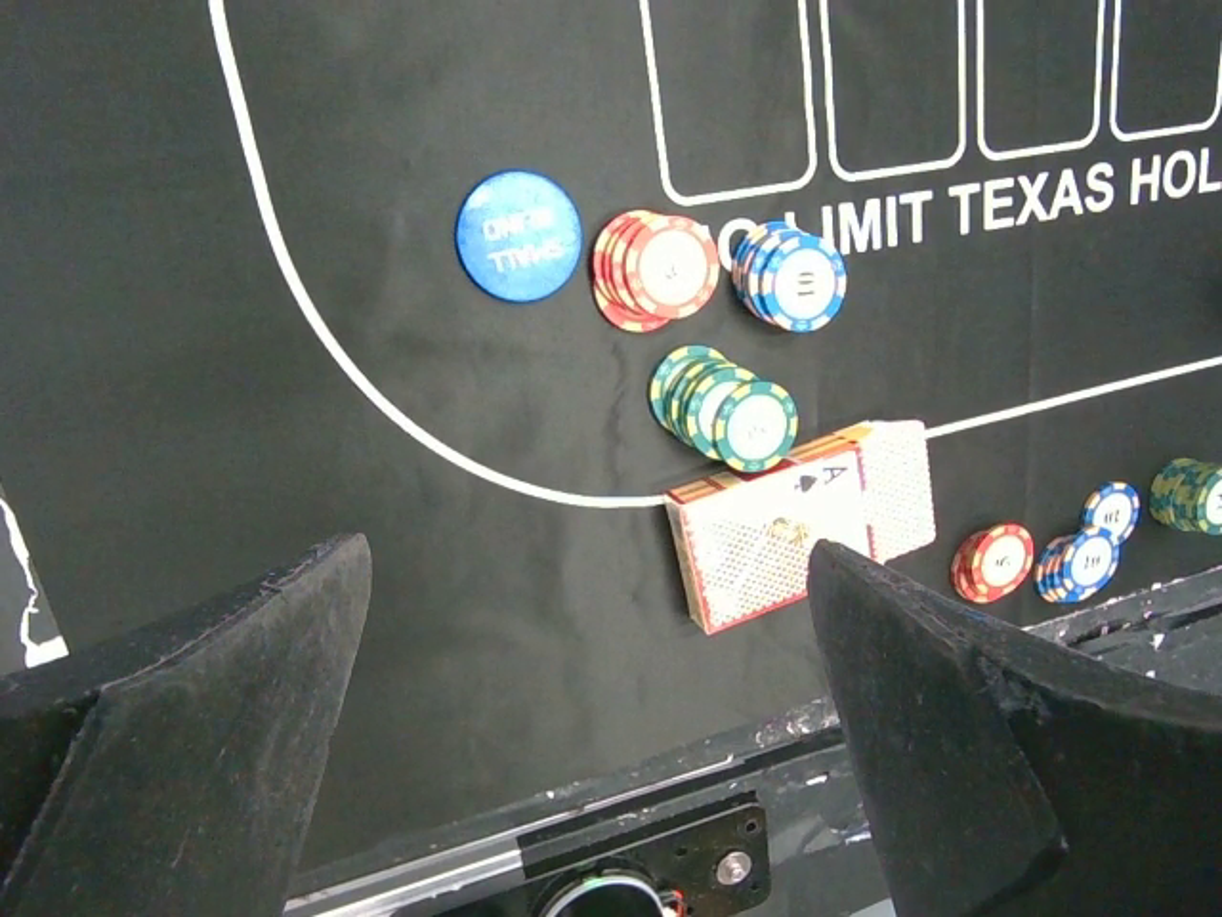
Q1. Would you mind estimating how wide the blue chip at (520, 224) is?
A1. 48 mm

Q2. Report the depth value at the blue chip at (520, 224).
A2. 287 mm

